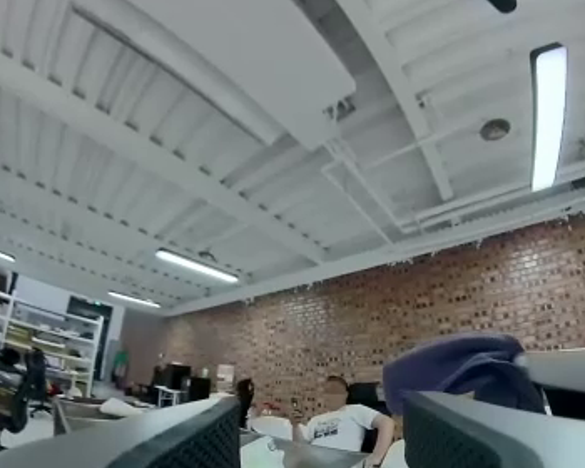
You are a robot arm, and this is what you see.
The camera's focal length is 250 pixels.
I need to know which is nearer the camera, point <196, 221> or point <254, 318>.
=> Point <196, 221>
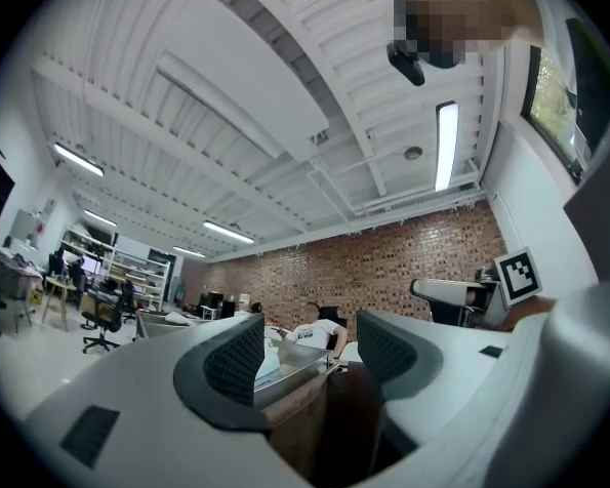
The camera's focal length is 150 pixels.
I need to know which is nearer the camera, point <287, 229> or point <450, 238>.
=> Point <450, 238>
